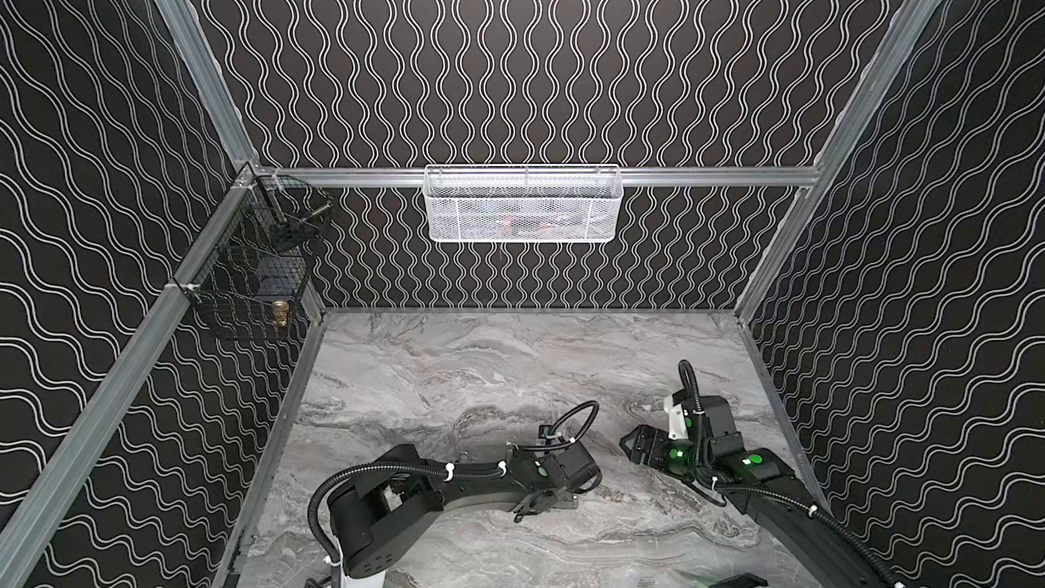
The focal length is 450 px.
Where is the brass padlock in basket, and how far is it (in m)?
(281, 308), 0.828 m
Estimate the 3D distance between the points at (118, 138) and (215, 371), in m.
0.40
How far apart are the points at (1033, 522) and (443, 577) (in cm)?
83.1
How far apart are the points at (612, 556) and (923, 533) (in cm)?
48.8
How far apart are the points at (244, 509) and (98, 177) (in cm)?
65.6
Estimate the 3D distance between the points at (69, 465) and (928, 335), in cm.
118.5
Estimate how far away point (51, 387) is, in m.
0.53
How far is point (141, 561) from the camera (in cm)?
67.0
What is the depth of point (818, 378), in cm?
96.0
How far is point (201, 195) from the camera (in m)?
0.81
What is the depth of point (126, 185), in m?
0.64
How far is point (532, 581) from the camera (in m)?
0.81
